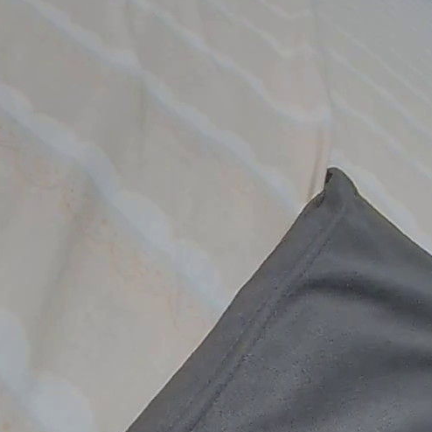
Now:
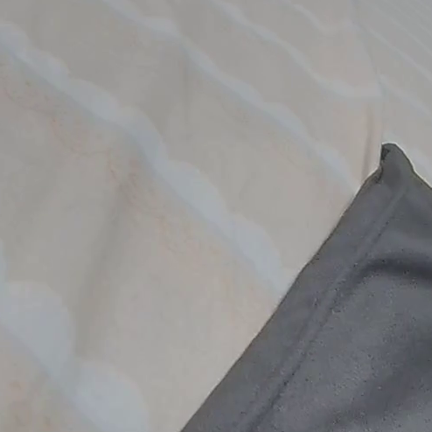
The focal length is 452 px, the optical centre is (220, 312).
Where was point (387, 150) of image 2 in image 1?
[331, 174]
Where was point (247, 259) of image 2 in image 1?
[190, 281]
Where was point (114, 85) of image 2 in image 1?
[73, 119]
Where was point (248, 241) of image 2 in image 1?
[192, 264]
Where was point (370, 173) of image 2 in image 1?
[313, 196]
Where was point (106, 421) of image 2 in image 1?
[57, 427]
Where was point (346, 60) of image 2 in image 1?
[302, 84]
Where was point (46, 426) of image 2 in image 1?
[5, 430]
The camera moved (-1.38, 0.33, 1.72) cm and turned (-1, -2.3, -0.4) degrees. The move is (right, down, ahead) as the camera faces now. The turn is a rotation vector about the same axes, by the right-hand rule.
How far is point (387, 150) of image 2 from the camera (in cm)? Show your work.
In image 1: (331, 174)
Lens distortion: too large to triangulate
Estimated depth ≈ 21.2 cm
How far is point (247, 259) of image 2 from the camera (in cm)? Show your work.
In image 1: (190, 281)
Lens distortion: small
Corrected for the turn = (190, 281) rotated by (1, 2.3, 0.4) degrees = (208, 273)
Parallax in x = 208 − 247 = -39 px
Pixels from centre = 208 − 220 = -12 px
Depth = (focal length × move right − pixels from centre × move ahead) / parallax = (452 × (-1.38) − (-12) × 1.72) / (-39) = (-623.76 − (-20.64)) / (-39) = -603.12 / (-39) = 15.5 cm
